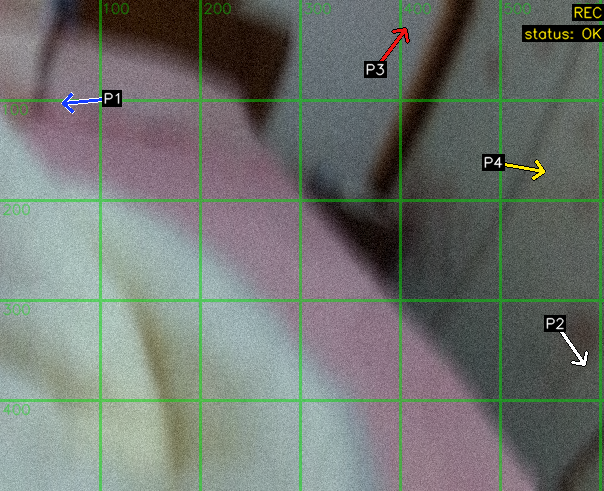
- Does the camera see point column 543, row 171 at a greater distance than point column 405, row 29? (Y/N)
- N
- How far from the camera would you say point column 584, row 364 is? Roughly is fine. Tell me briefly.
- Point column 584, row 364 appears at a camera distance of 1.3 m.
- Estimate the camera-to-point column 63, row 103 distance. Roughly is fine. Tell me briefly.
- The depth of point column 63, row 103 is 1.2 m.
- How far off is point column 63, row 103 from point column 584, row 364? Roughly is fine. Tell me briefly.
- distance from point column 584, row 364 to point column 63, row 103 is roughly 1.5 m
